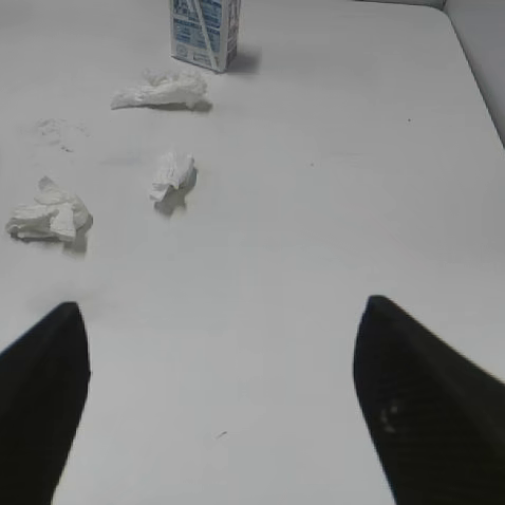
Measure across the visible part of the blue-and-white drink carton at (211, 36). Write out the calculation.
Actual span ≈ 6.9 cm
Edges: (171, 36), (238, 36)
Span in the image = 238 - 171 = 67 px
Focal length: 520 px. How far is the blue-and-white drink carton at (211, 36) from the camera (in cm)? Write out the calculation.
Distance from the camera = focal length * actual span / span in the image = 520 * 6.9 / 67 = 53.6 cm
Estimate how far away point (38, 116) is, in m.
0.51
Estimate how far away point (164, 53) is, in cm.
57.2
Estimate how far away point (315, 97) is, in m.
0.53
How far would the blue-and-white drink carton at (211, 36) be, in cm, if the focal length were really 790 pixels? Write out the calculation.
Distance from the camera = focal length * actual span / span in the image = 790 * 6.9 / 67 = 81.4 cm
